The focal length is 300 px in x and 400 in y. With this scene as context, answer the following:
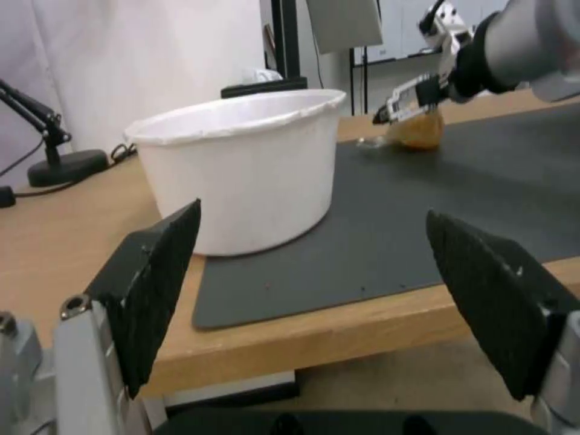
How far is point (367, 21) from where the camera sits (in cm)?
170.8

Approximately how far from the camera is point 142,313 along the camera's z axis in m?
0.085

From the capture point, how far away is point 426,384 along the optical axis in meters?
1.103

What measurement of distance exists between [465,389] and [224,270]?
3.836 feet

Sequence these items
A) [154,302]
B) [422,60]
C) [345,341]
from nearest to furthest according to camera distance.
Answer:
[154,302] → [345,341] → [422,60]

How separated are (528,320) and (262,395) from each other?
45.41 inches

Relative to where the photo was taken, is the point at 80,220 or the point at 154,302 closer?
the point at 154,302

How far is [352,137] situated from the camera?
23.04 inches

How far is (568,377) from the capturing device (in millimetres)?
67

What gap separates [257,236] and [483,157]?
1.076 ft

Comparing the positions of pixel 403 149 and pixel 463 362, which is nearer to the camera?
pixel 403 149

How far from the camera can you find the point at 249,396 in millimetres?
1098

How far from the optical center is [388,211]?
0.304 metres

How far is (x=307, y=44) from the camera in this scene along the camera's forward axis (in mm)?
2764

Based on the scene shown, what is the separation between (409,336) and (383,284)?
0.106 feet

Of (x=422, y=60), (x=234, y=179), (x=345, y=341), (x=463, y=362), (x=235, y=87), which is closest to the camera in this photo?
(x=345, y=341)

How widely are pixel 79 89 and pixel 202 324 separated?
0.788 meters

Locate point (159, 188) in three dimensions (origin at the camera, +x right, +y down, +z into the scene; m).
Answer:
(-0.115, -0.019, 0.259)

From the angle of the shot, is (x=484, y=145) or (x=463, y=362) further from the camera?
(x=463, y=362)

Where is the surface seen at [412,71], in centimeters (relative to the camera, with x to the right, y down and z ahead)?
(125.8, -112.2, 299.0)

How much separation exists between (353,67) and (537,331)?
9.432ft

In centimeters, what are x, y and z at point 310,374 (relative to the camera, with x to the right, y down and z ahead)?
(8.5, 48.2, 119.8)

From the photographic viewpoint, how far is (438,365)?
1161 mm
